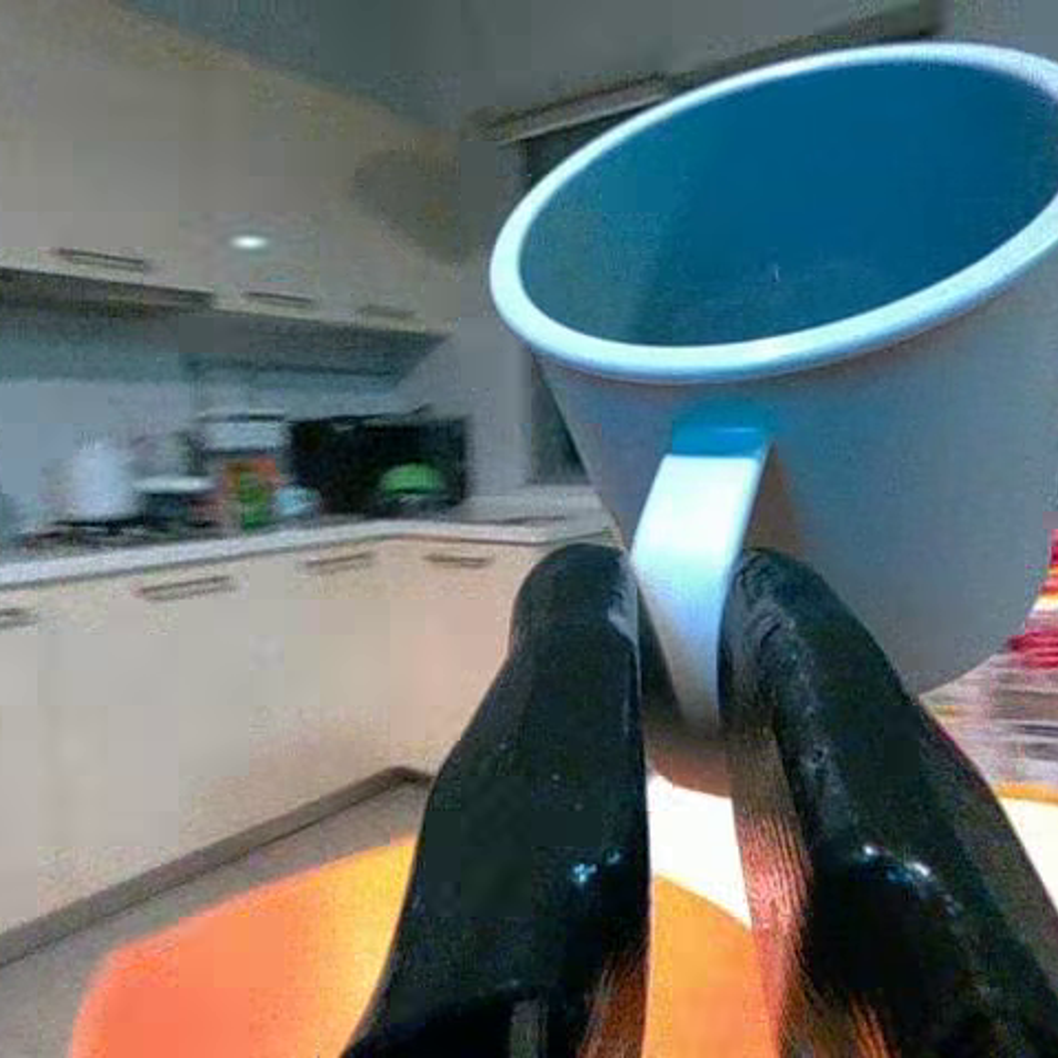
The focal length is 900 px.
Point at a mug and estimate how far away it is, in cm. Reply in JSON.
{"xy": [790, 296], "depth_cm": 16.9}
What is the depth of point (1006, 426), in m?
0.12
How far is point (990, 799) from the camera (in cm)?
6.4
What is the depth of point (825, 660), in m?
0.07
